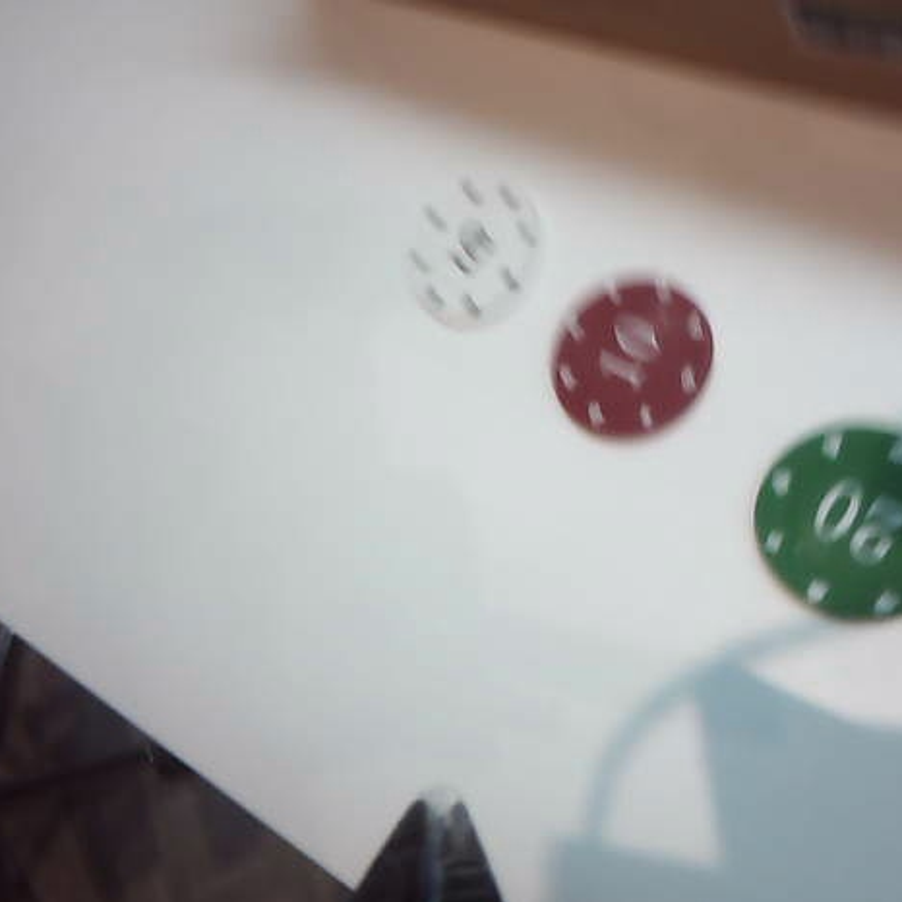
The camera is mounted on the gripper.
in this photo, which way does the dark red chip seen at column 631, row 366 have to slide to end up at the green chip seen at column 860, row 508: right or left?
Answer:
right
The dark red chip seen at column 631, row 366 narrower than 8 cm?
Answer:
yes
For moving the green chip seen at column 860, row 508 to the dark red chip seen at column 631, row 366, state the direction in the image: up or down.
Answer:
up
